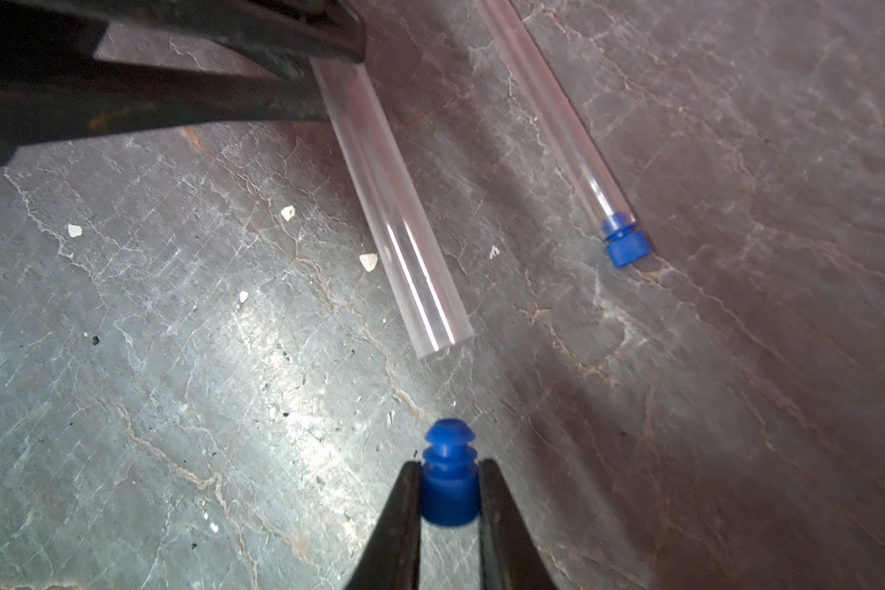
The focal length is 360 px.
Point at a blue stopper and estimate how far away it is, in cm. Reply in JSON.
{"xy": [448, 504], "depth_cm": 8.8}
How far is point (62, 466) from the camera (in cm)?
16.9
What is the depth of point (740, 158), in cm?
16.8
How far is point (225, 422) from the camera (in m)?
0.166
